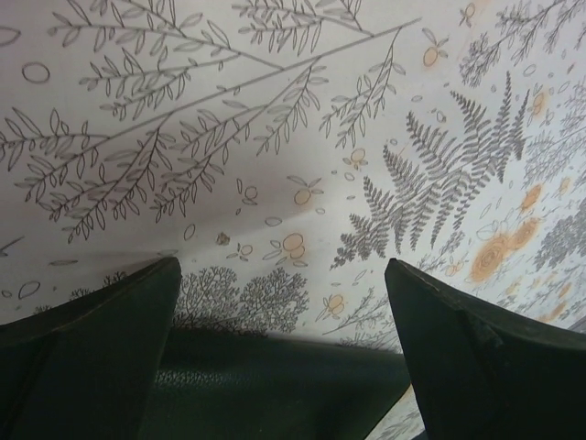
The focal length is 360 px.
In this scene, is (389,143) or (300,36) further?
(389,143)

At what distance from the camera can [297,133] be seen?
0.150 meters

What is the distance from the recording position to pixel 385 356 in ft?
0.848

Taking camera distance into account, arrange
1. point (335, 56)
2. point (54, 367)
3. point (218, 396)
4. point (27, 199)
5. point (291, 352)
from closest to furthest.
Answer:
point (54, 367) < point (27, 199) < point (335, 56) < point (218, 396) < point (291, 352)

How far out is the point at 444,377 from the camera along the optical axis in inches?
3.80

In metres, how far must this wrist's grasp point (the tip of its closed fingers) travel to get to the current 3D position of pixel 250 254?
0.024

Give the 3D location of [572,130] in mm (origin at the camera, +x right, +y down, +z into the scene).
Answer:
(208, -67, 257)

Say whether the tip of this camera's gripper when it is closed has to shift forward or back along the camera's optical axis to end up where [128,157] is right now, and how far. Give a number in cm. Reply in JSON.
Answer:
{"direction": "back", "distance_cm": 2.6}

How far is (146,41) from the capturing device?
110 millimetres

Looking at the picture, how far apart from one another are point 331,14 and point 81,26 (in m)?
0.085

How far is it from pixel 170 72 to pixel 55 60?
32 mm

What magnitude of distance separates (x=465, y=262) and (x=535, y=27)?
15.7 centimetres

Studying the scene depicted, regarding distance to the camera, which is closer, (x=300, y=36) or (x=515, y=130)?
(x=300, y=36)

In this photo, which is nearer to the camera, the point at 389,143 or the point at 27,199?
the point at 27,199

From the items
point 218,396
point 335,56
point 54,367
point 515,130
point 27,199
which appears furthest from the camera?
point 515,130

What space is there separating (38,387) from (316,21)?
0.137 metres

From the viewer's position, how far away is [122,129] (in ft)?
0.389

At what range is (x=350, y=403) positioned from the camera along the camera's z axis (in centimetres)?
23.1

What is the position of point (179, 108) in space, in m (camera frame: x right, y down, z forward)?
(-0.037, -0.040, 0.124)

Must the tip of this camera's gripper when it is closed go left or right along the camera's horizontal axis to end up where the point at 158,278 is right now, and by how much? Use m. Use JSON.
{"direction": "left", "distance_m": 0.044}

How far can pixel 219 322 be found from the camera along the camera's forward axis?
0.179 meters

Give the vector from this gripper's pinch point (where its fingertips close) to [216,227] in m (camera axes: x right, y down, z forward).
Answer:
(-0.028, -0.016, 0.004)

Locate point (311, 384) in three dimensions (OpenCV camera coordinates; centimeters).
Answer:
(1.5, 9.1, 20.1)

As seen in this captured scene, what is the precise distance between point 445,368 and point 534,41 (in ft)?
0.633

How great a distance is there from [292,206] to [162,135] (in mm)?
67

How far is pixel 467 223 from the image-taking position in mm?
246

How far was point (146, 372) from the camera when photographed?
4.59 inches
